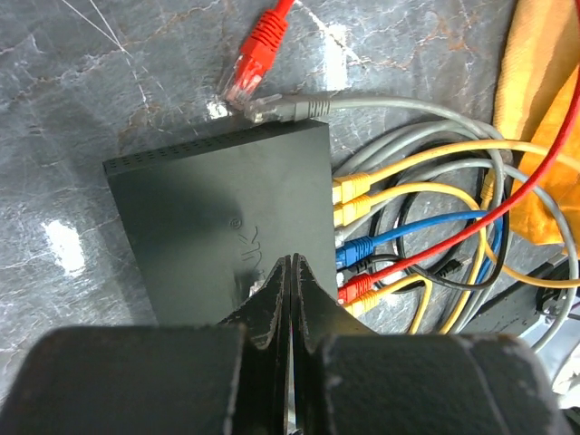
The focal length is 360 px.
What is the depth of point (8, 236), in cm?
14.3
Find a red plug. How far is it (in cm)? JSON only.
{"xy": [258, 50], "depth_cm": 15.5}
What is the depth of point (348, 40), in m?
0.189
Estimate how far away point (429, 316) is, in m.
0.363
